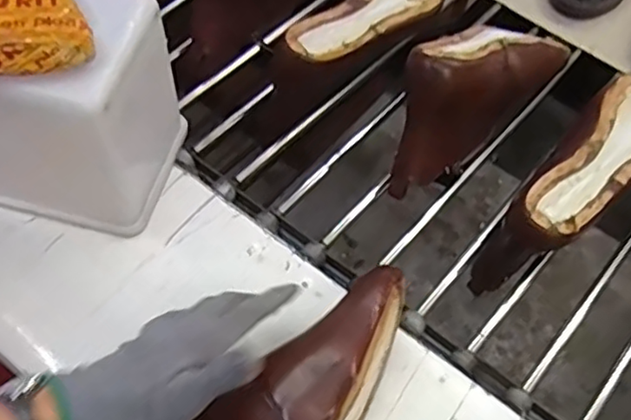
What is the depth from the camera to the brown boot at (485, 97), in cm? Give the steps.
Edge pixels: (388, 194), (553, 40)
Actual size parallel to the image plane ≈ 23.9 cm
Apparent size = √((553 − 388)² + (194 − 40)²) = 226 px
Focal length ≈ 630 px
Depth = focal length × actual size / apparent size = 630 × 23.9 / 226 = 66.6 cm
